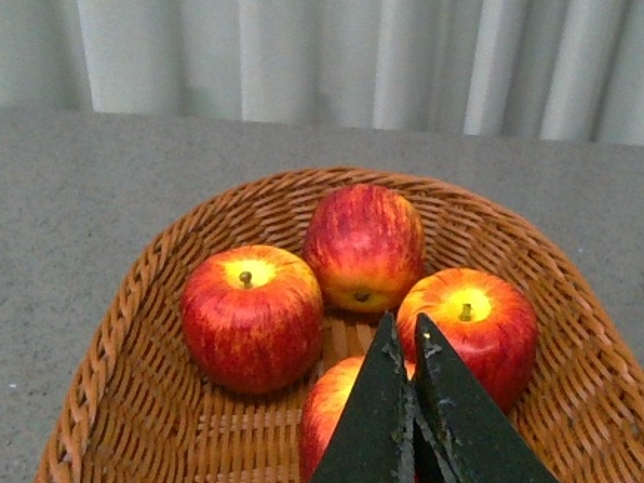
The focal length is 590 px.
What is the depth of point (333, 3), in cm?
61.4
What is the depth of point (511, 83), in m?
0.627
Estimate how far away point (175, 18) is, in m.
0.628
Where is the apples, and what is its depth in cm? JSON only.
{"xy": [253, 314], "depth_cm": 26.9}
